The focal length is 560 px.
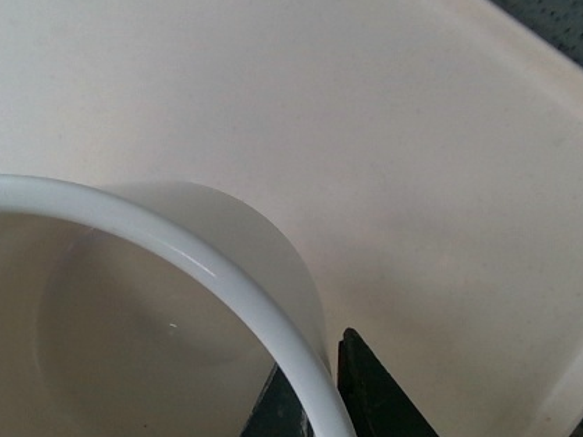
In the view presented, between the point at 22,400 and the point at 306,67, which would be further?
the point at 306,67

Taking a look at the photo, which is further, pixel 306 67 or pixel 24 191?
pixel 306 67

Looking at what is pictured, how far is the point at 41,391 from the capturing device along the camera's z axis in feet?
0.483

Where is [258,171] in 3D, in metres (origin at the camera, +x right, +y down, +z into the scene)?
(-0.012, -0.016, 0.192)

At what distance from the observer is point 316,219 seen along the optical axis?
0.630ft

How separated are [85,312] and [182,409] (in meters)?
0.040

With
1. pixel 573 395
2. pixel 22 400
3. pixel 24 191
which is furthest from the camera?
pixel 573 395

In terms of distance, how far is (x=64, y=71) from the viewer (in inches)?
7.59

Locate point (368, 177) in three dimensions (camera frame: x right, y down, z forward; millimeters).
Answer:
(26, -14, 192)

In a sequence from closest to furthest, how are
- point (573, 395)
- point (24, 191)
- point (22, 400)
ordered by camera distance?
1. point (24, 191)
2. point (22, 400)
3. point (573, 395)

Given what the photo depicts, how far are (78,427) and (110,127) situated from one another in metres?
0.099

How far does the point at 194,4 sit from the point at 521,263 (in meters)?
0.145

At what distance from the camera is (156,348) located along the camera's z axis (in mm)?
162

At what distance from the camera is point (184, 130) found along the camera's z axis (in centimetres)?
19.3

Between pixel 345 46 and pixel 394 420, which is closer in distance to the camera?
pixel 394 420

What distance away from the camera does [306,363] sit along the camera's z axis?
0.228ft

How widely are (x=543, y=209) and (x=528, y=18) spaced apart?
6.7cm

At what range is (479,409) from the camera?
0.190 metres

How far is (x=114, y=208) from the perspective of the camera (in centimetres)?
6.6

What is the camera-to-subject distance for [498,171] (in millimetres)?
192

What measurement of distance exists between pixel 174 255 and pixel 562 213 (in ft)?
0.543

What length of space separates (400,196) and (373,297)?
0.117 ft

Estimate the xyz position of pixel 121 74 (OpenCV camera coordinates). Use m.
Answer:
(-0.059, -0.050, 0.193)
